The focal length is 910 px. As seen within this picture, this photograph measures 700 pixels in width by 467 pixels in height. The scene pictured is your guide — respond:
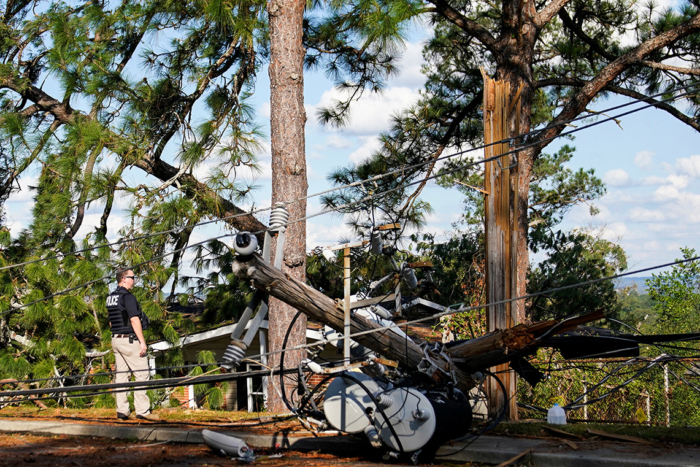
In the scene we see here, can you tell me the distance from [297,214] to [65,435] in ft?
15.2

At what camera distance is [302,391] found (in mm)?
8549

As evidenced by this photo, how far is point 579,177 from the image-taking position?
3637 centimetres

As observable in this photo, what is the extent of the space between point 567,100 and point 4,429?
12.5 meters

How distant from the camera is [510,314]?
10.1m

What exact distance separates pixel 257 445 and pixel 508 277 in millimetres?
3245

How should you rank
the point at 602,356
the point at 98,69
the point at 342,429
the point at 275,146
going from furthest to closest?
the point at 98,69 → the point at 275,146 → the point at 602,356 → the point at 342,429

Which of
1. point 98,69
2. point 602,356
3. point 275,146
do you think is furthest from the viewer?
point 98,69

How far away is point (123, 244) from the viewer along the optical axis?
48.8 ft

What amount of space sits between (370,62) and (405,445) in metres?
10.9

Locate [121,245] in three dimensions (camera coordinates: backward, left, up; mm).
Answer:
(-14789, 3793, -202)

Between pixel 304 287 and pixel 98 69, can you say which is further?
pixel 98 69

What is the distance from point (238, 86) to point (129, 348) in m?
6.68

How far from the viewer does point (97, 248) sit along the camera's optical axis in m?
14.6

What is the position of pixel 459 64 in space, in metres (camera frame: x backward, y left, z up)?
(-19.20, -2.27, 3.52)

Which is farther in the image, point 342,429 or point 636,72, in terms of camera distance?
point 636,72

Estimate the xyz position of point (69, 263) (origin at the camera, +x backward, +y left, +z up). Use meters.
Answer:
(-14.82, 4.68, -0.50)

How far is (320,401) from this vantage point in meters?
8.67

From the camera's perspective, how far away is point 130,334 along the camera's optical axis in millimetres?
11350

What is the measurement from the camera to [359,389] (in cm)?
791

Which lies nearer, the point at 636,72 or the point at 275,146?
the point at 275,146

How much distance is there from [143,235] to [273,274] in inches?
194

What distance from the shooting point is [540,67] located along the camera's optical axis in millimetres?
19927
